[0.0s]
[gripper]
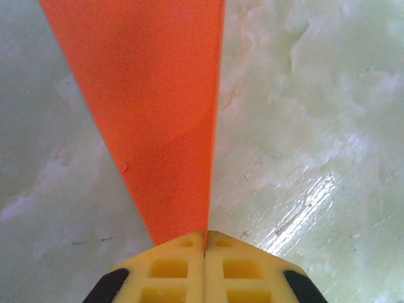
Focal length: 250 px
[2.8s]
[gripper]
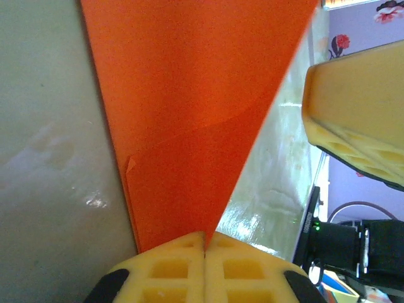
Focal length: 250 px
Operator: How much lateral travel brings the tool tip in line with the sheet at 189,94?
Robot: left: 0.6 cm
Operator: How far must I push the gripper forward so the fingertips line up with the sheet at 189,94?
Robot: 1.8 cm
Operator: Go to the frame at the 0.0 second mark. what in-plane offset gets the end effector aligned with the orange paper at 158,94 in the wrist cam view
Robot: left: 2.2 cm, up: 4.0 cm
